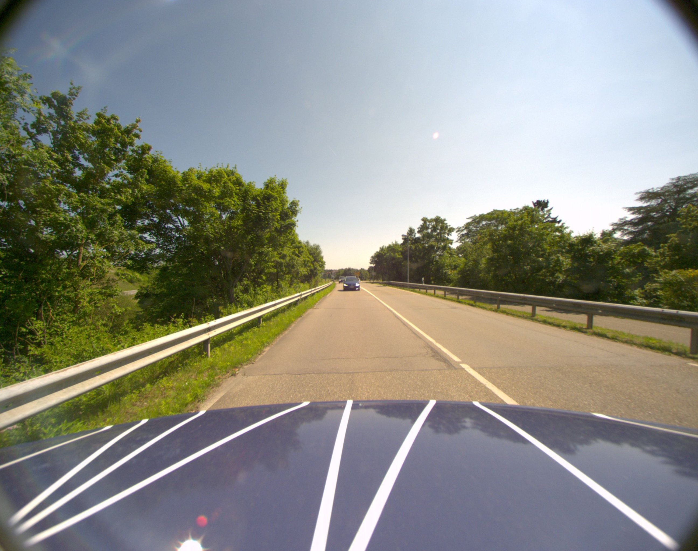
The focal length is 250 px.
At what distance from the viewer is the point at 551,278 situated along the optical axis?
46.0 ft

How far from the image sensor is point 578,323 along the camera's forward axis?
29.6 ft

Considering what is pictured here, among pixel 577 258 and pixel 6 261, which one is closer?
pixel 6 261

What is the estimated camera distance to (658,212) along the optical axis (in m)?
42.2

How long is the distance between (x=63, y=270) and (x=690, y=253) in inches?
1729

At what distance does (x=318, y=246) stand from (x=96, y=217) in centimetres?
4684

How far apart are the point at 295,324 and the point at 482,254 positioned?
71.2 feet

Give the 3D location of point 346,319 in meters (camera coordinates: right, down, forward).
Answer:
(-0.16, 1.57, 9.44)

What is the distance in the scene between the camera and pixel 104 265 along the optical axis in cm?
748

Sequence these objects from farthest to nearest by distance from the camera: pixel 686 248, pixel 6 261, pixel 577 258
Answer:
1. pixel 686 248
2. pixel 577 258
3. pixel 6 261

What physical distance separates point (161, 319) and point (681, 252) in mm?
43514

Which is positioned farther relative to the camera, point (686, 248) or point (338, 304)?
point (686, 248)

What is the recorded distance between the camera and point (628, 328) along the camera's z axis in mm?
8006

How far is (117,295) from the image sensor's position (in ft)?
25.1

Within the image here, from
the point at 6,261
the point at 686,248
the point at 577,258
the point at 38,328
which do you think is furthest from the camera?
the point at 686,248

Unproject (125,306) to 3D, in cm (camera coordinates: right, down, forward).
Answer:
(-2207, 273, 2407)

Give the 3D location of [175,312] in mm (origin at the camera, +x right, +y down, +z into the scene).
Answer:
(-9289, 1802, 13042)

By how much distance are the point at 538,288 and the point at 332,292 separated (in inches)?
651

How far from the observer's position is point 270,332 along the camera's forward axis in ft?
22.8

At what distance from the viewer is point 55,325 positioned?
628 centimetres

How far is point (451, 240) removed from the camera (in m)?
38.5

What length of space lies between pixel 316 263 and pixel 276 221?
33.7 metres
